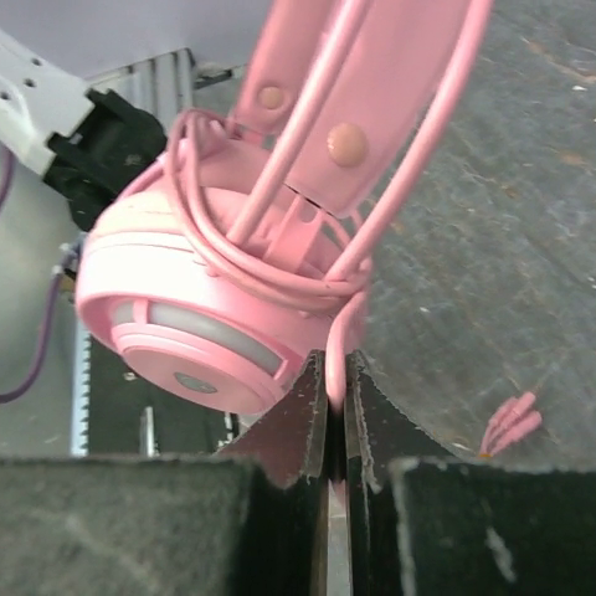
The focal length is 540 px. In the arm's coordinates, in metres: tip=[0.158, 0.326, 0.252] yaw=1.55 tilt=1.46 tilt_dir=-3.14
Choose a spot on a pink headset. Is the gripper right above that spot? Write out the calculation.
Pink headset: at (224, 279)
Spot straight below the gripper: (398, 521)
Offset right in the picture ≈ -0.035 m
Offset up in the picture ≈ 0.025 m
Picture right, in the arm's axes = (cos(yaw), sin(yaw)) = (cos(1.55), sin(1.55)) = (0.021, 1.000)
Picture up, in the arm's axes = (-sin(yaw), cos(yaw)) = (-1.000, 0.021)
Move = offset right × picture right + offset up × picture up = -0.035 × (0.021, 1.000) + 0.025 × (-1.000, 0.021) = (-0.026, -0.034) m
Target = tip + move = (0.158, 0.326) + (-0.026, -0.034) = (0.132, 0.292) m
Length of the move = √((-0.026)² + (-0.034)²) = 0.043 m
Lined up (within 0.02 m)? 0.043 ≥ 0.02, so no
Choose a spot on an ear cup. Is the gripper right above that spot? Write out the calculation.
Ear cup: at (216, 344)
Spot straight below the gripper: (398, 521)
Offset right in the picture ≈ -0.041 m
Offset up in the picture ≈ 0.013 m
Picture right, in the arm's axes = (cos(yaw), sin(yaw)) = (cos(1.55), sin(1.55)) = (0.021, 1.000)
Picture up, in the arm's axes = (-sin(yaw), cos(yaw)) = (-1.000, 0.021)
Move = offset right × picture right + offset up × picture up = -0.041 × (0.021, 1.000) + 0.013 × (-1.000, 0.021) = (-0.014, -0.041) m
Target = tip + move = (0.158, 0.326) + (-0.014, -0.041) = (0.144, 0.285) m
Length of the move = √((-0.014)² + (-0.041)²) = 0.043 m
Lined up (within 0.02 m)? 0.043 ≥ 0.02, so no
